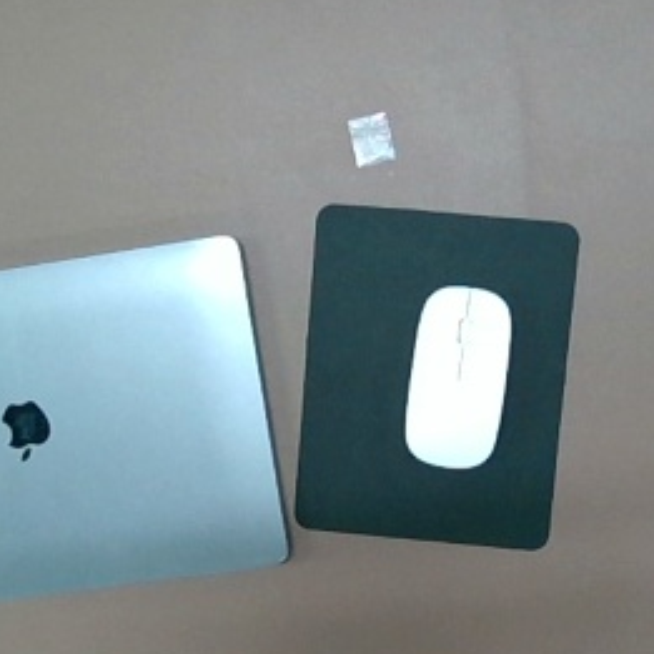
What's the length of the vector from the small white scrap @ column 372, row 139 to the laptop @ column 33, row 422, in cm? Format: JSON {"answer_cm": 27.3}
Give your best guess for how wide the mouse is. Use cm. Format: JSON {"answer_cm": 5.8}
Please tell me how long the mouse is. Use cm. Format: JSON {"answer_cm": 11.2}
